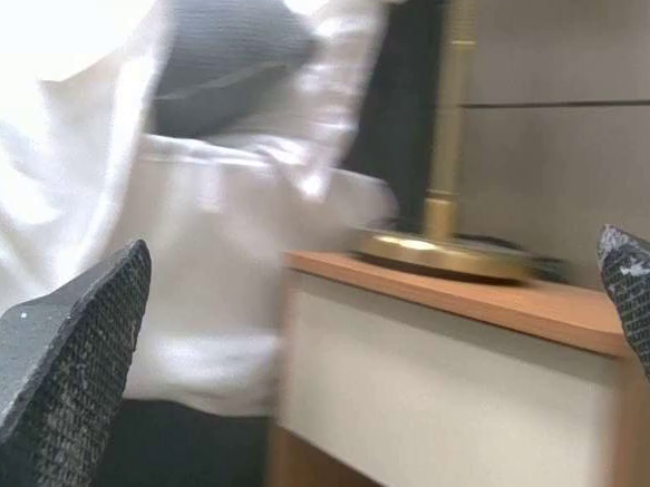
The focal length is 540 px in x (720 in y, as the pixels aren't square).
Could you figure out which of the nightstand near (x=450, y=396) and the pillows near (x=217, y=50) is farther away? the pillows
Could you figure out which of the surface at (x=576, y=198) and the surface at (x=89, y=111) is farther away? the surface at (x=576, y=198)
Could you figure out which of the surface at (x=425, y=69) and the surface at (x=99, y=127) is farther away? the surface at (x=425, y=69)
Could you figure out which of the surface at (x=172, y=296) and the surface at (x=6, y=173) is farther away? the surface at (x=172, y=296)
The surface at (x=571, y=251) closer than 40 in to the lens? yes
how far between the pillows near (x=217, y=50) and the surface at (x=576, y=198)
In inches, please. about 19.7 in
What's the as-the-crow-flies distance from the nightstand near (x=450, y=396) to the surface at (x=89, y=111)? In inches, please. about 16.3 in
